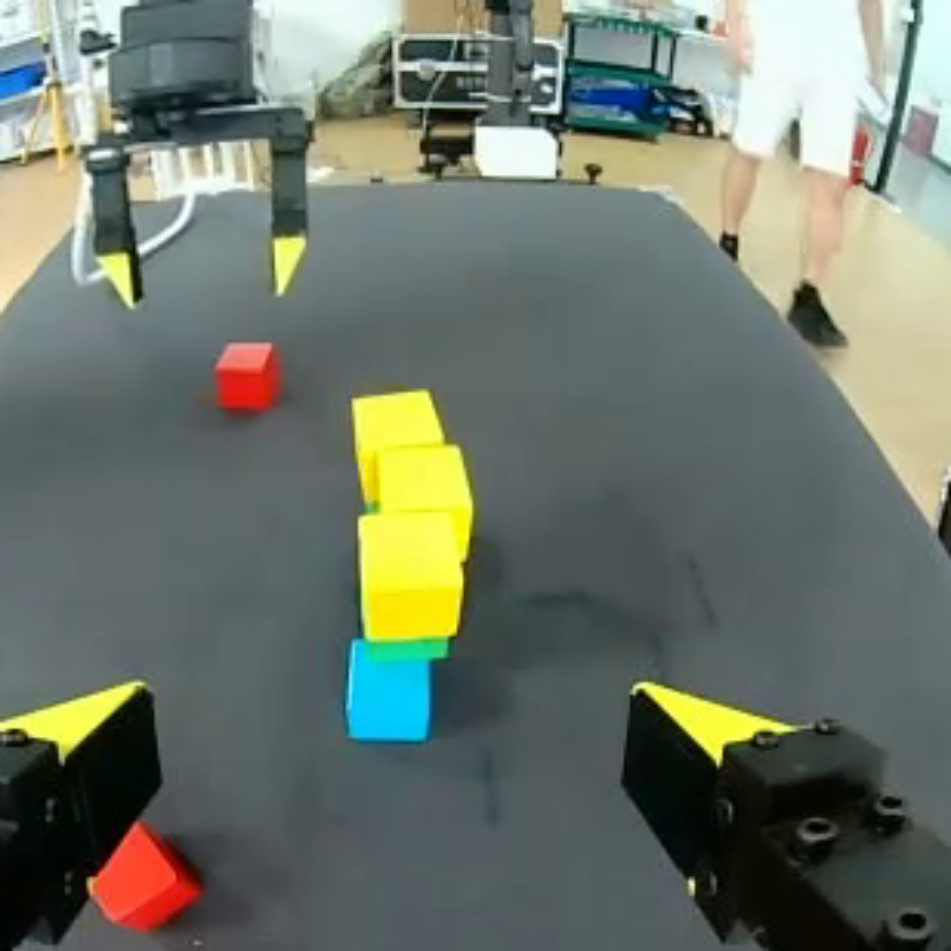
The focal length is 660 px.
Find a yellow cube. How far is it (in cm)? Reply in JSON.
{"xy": [412, 572], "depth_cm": 19.3}
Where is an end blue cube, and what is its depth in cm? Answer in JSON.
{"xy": [384, 690], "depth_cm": 22.9}
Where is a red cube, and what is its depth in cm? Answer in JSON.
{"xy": [143, 887], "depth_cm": 16.7}
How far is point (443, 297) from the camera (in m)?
0.49
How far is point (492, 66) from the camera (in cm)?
222.5
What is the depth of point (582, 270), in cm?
52.2
